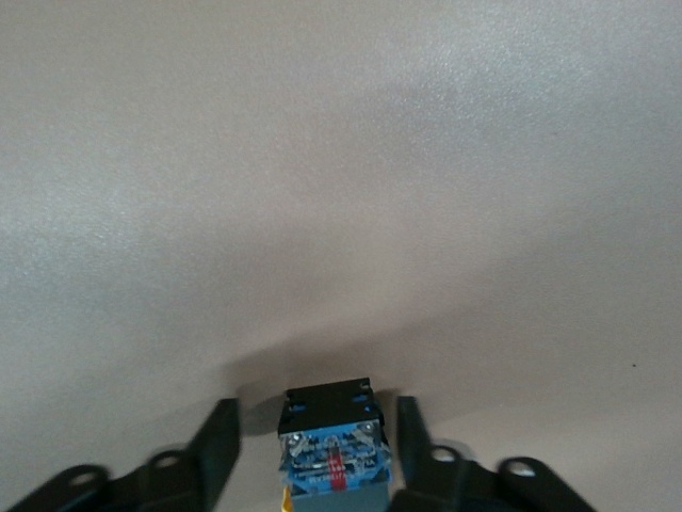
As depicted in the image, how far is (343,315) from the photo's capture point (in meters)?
0.150

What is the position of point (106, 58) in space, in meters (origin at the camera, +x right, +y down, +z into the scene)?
(-0.075, -0.063, 0.128)

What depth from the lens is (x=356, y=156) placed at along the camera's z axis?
139mm

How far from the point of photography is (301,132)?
0.448ft

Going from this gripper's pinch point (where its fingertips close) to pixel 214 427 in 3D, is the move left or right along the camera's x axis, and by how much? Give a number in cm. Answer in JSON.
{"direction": "left", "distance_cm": 3.2}

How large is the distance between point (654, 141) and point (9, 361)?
0.793 ft

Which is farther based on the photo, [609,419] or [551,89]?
[609,419]

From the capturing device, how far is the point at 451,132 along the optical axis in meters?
0.140

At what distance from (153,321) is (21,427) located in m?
0.064

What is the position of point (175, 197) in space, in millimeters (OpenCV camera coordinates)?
(-57, -21, 138)

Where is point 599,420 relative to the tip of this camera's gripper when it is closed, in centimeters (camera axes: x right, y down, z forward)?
(11.4, 0.3, 0.2)

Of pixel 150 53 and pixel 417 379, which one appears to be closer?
pixel 150 53

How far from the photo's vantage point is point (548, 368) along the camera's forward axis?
16.0 cm

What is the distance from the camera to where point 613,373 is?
163 mm

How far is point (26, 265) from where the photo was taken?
0.139 meters

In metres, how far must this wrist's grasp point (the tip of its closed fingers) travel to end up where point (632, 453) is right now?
0.132

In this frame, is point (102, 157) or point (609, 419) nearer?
point (102, 157)

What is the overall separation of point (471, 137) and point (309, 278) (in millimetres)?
74

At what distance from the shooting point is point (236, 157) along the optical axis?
0.137 m

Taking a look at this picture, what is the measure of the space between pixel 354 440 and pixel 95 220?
112mm

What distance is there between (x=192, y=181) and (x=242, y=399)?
8.1cm

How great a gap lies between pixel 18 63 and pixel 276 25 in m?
0.080

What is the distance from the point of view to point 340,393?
14.9 centimetres

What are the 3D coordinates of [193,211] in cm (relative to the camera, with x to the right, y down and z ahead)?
(-5.1, -1.7, 13.9)
